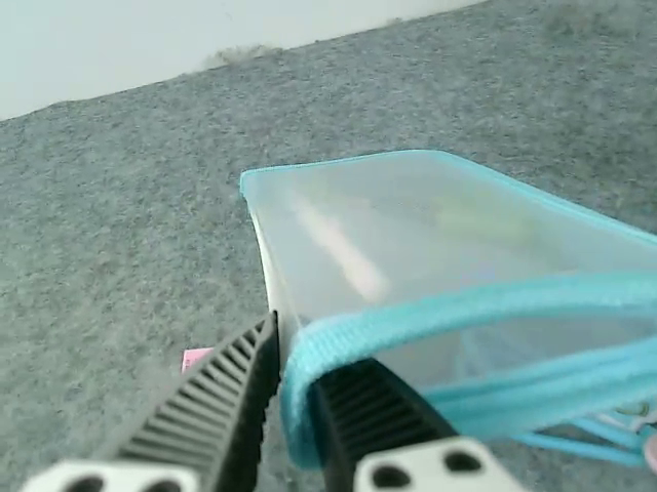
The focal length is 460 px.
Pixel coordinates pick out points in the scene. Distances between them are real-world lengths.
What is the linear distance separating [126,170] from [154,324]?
0.123 metres

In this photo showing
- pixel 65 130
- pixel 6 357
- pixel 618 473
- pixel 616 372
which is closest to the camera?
pixel 616 372

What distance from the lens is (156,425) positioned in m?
0.084

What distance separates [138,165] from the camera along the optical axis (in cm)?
30.7

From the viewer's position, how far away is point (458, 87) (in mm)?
304

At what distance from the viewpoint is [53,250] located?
0.893 feet

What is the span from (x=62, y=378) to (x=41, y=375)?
0.012 m

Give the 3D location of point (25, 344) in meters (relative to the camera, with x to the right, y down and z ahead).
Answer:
(-0.155, 0.049, 0.237)

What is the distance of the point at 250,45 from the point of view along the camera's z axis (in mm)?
393

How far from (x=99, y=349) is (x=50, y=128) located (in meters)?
0.205

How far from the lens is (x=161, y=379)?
21.4 cm

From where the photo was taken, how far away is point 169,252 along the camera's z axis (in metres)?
0.257

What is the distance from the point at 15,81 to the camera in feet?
1.229

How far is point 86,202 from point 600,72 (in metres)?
0.334

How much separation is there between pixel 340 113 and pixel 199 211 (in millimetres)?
120

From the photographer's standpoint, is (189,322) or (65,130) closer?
(189,322)

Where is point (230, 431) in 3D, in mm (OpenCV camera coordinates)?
(-17, 33, 83)

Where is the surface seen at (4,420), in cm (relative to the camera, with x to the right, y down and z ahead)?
(-15.0, 8.0, 21.4)

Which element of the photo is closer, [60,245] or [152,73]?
[60,245]

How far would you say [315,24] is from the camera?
1.287 feet

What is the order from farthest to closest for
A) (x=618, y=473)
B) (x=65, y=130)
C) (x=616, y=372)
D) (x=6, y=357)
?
(x=65, y=130), (x=6, y=357), (x=618, y=473), (x=616, y=372)

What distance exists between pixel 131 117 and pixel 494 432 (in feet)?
1.068

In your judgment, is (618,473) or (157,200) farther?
(157,200)
